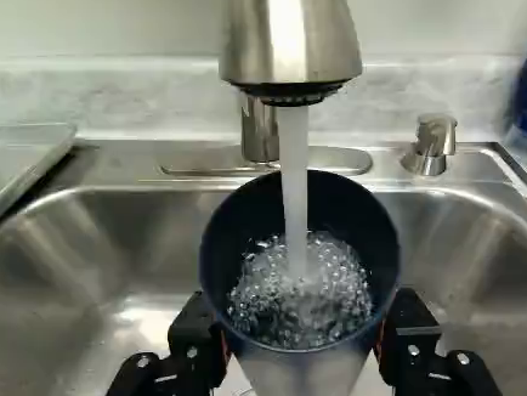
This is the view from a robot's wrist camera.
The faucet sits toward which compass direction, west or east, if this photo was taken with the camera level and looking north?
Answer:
East.
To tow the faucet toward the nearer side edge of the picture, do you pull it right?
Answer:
Yes.
